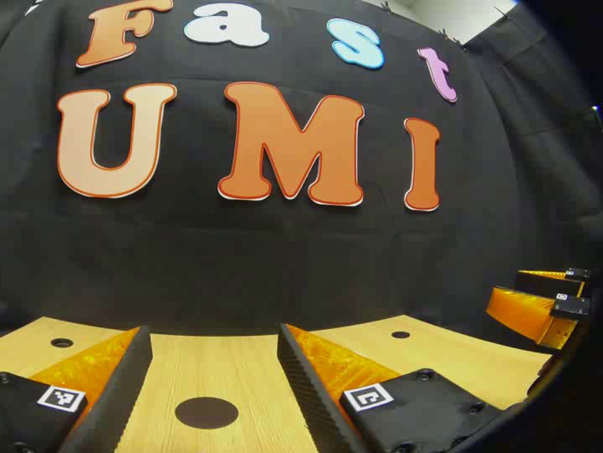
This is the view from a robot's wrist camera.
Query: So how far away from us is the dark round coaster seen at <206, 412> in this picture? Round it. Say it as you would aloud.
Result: twenty-nine centimetres
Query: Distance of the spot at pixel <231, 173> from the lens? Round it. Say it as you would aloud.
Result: fifty-eight centimetres
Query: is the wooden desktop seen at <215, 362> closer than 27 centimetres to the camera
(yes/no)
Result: no
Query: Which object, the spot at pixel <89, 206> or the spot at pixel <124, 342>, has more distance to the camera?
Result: the spot at pixel <89, 206>
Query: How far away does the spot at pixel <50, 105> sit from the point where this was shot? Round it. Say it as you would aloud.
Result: thirty-eight centimetres
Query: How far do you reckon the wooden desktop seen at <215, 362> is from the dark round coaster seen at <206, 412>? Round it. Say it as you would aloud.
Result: seventeen centimetres
